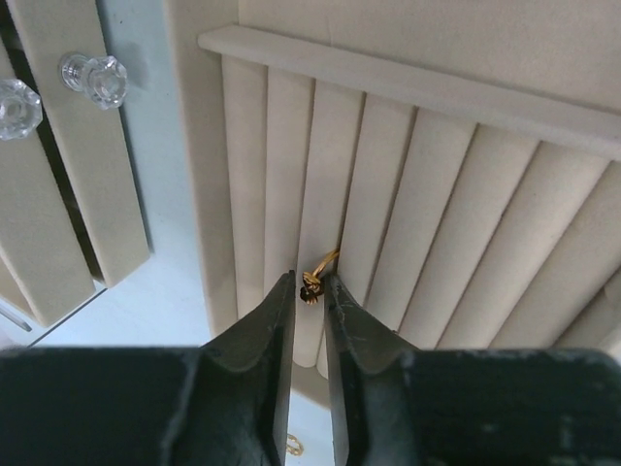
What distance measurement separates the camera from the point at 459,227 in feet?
0.356

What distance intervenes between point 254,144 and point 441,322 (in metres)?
0.089

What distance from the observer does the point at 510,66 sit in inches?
3.51

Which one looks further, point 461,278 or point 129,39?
point 129,39

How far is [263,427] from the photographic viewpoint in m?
0.063

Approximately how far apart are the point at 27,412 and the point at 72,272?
18.0 centimetres

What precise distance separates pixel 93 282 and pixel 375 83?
0.591 feet

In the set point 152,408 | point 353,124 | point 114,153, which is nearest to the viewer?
point 152,408

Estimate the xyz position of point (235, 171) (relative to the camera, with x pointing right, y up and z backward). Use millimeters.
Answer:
(-29, 24, -139)

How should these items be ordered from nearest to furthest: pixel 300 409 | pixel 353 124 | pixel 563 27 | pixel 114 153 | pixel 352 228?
pixel 563 27 → pixel 353 124 → pixel 352 228 → pixel 114 153 → pixel 300 409

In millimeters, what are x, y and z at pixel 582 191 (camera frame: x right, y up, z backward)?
(63, 10, -87)

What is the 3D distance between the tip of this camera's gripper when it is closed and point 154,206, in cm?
10.4

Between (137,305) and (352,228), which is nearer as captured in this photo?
(352,228)

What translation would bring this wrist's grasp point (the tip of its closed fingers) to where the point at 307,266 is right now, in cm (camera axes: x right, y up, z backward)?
(-0.1, 0.6, 0.0)

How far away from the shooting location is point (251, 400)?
51 mm

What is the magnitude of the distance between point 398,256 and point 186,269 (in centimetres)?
14.1

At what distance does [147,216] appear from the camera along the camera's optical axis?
0.210 m

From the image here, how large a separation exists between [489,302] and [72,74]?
165mm

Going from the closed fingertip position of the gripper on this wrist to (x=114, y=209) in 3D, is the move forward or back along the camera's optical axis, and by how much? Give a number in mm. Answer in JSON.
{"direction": "forward", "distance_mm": 37}

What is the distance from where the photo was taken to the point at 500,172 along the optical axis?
9.5 cm

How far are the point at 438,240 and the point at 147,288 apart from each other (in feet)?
0.705

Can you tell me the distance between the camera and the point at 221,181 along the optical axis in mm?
142

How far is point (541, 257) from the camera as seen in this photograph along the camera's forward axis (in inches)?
3.98

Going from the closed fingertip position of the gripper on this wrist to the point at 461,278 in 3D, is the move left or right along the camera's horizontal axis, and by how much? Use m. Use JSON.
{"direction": "right", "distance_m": 0.048}

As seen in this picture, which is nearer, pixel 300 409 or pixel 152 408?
pixel 152 408

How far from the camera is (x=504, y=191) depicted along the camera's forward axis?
9.7cm

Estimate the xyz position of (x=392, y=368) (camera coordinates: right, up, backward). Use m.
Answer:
(0.008, -0.014, -0.040)
